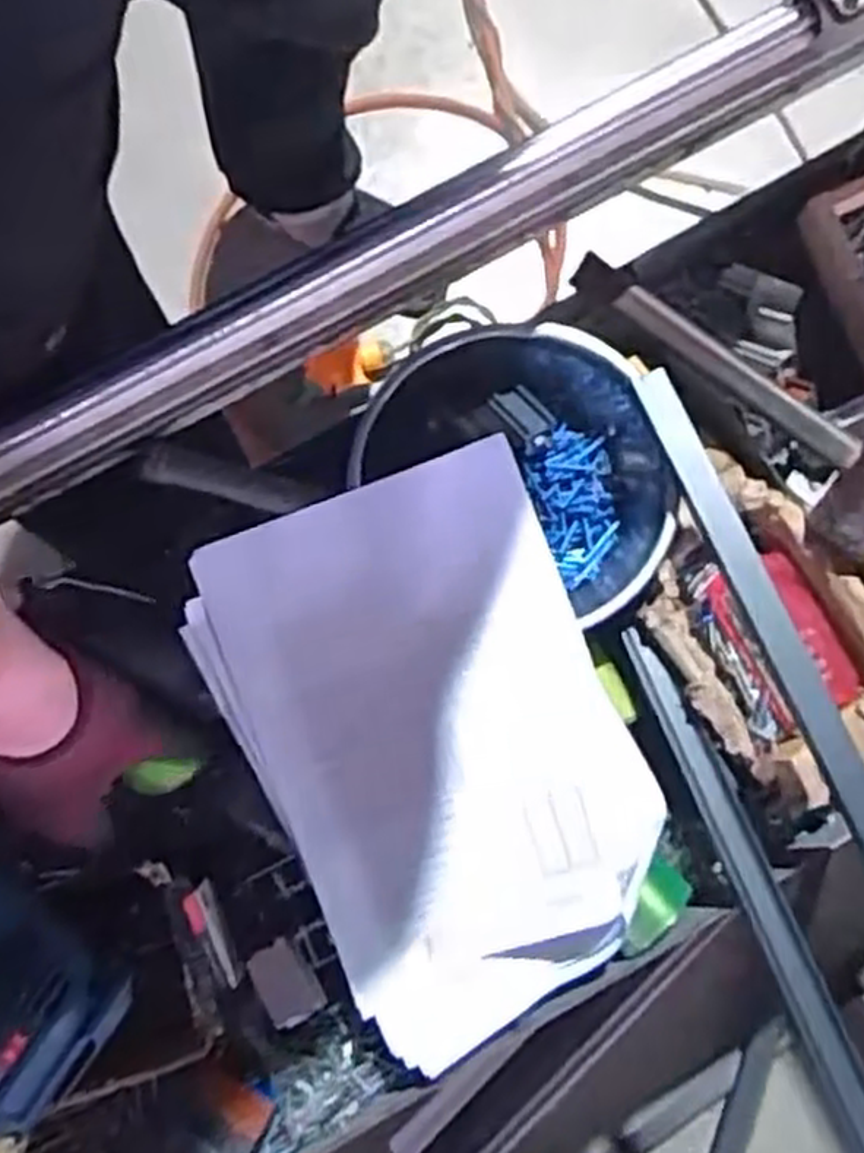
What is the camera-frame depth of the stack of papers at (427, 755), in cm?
64.5
